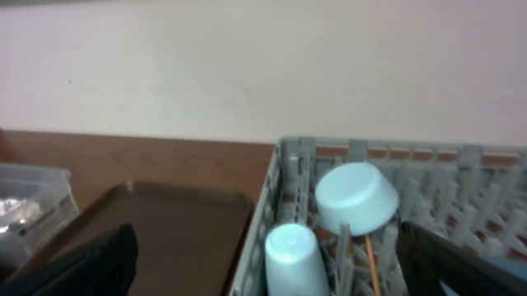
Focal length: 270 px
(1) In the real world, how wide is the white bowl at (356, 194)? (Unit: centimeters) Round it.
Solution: The estimated width of the white bowl at (356, 194) is 11cm.
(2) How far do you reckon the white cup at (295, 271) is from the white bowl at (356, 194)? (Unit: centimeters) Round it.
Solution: A string stretched from the white cup at (295, 271) to the white bowl at (356, 194) would measure 13cm.
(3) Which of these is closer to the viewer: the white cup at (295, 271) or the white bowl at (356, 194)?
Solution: Comparing the white cup at (295, 271) with the white bowl at (356, 194), the nearer to the camera is the white cup.
